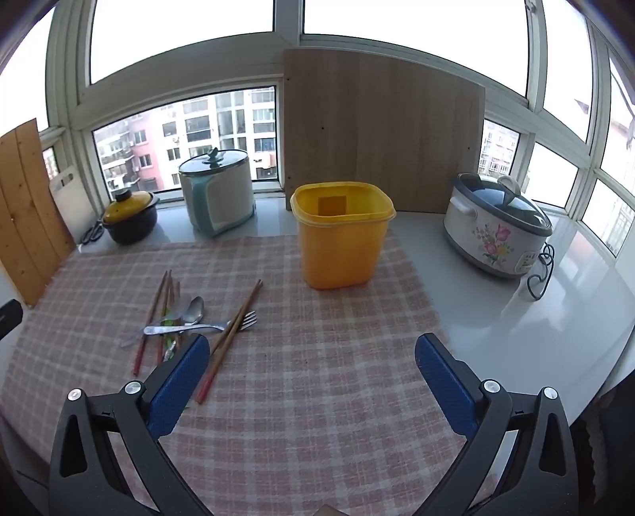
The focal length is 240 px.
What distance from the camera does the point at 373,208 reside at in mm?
392

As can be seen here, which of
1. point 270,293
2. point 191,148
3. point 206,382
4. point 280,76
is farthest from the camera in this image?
point 191,148

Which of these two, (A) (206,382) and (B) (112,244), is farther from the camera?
(B) (112,244)

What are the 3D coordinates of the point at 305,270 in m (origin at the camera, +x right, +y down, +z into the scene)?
(-0.012, 0.010, 0.391)

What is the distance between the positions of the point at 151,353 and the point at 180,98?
61.9 cm

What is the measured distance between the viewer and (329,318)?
35.8 centimetres

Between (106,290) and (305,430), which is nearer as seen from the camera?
(305,430)

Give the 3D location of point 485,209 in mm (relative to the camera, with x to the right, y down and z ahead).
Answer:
(319, -102, 363)

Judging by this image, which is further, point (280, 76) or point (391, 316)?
point (280, 76)

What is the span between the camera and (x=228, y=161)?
473 millimetres

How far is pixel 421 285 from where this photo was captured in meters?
0.404

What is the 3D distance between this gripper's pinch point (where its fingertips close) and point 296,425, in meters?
0.184

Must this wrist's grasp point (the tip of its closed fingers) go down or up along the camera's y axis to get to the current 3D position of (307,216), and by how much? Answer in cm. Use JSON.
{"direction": "up", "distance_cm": 9.7}

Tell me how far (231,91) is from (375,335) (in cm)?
66.2

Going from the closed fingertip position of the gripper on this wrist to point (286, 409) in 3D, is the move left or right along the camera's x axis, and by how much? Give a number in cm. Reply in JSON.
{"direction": "left", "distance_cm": 3.3}

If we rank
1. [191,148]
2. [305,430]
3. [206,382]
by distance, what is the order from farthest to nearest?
[191,148]
[206,382]
[305,430]

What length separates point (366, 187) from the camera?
0.389m

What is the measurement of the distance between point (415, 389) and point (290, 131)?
0.556 m

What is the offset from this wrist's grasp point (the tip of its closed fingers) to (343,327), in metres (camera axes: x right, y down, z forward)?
(0.043, 0.055, 0.216)

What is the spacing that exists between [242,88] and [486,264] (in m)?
0.714

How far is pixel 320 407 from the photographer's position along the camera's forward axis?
0.832ft

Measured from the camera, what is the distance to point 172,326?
0.314 meters

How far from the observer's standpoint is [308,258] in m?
0.363

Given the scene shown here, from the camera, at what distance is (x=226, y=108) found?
0.538 meters

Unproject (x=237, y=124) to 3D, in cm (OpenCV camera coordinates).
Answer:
(-20.9, -39.0, 57.6)

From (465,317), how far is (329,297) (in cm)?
24.3

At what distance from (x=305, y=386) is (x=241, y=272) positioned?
23.8 cm
